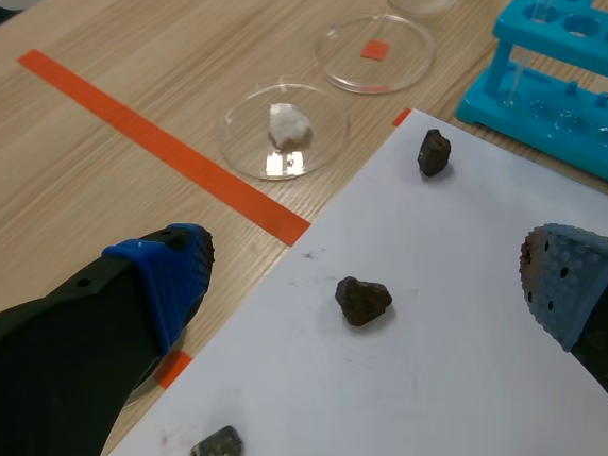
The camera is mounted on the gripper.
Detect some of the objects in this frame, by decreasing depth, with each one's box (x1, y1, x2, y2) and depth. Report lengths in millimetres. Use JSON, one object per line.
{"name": "clear petri dish", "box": [315, 15, 435, 94], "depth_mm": 332}
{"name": "clear petri dish", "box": [220, 81, 348, 180], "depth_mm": 290}
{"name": "white rock", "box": [269, 103, 311, 150], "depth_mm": 279}
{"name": "dark brown rock", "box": [418, 130, 451, 178], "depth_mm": 250}
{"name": "dark brown rock", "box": [335, 276, 392, 326], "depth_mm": 208}

